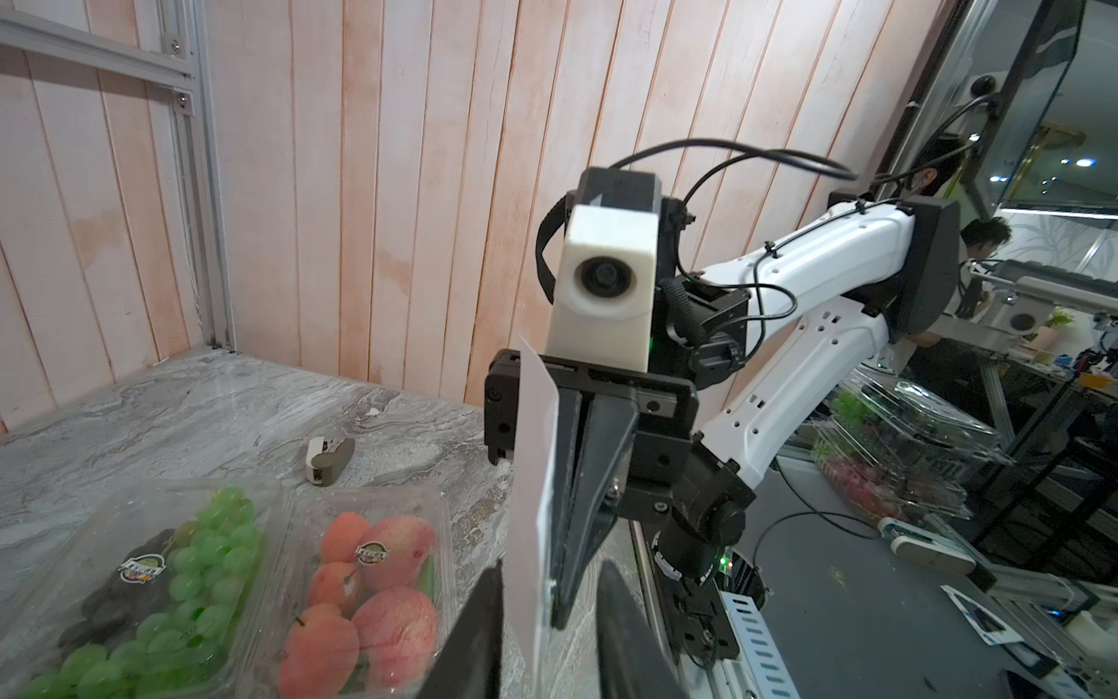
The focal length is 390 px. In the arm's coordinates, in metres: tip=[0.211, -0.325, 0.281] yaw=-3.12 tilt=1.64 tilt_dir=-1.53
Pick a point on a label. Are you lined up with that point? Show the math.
Label: at (145, 566)
Going straight down, the gripper lands: below the image
Gap right in the image ≈ -0.257 m
Gap up in the image ≈ 0.134 m
Image right, in the arm's axes = (cos(yaw), sin(yaw)) = (cos(-3.12), sin(-3.12)) = (-1.000, -0.022)
Image up, in the arm's axes = (-sin(yaw), cos(yaw)) = (0.022, -1.000)
Move = gap right * image right + gap up * image up = -0.257 * (-1.000, -0.022) + 0.134 * (0.022, -1.000) = (0.260, -0.128) m
New position = tip + move = (0.211, -0.325) + (0.260, -0.128) = (0.471, -0.453) m
Distance to move = sqrt(0.260^2 + (-0.128)^2) = 0.290 m
Lined up (within 0.02 m)? 0.290 >= 0.02, so no
